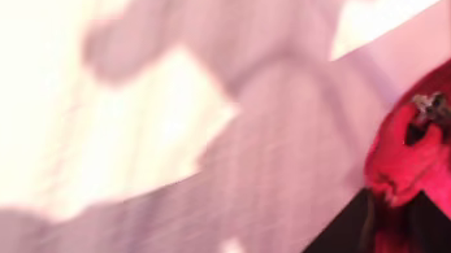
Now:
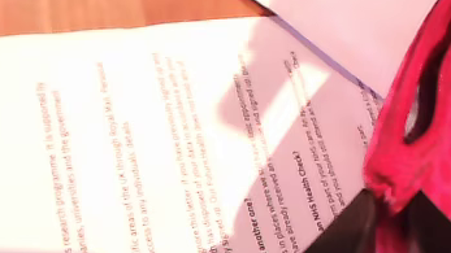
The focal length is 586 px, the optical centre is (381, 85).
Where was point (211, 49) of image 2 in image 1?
out of view
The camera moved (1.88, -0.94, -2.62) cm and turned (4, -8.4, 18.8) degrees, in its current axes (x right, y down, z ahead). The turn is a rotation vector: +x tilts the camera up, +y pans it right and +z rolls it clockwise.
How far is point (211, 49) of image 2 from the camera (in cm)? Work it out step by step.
In image 1: out of view, so can't triangulate
Depth: about 25.4 cm
